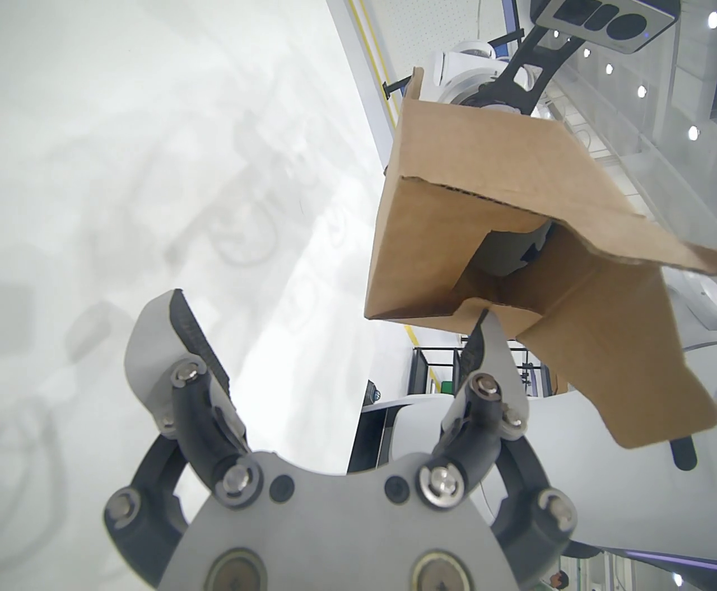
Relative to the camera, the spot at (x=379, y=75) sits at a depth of 8.1 feet.
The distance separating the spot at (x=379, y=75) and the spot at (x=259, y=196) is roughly 10.0 feet.
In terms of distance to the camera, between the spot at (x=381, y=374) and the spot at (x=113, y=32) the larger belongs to the spot at (x=381, y=374).
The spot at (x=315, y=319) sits 1.1 feet from the camera.
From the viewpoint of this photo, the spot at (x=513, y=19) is 6.1 feet away.
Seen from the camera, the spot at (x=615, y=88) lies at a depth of 12.3 feet.
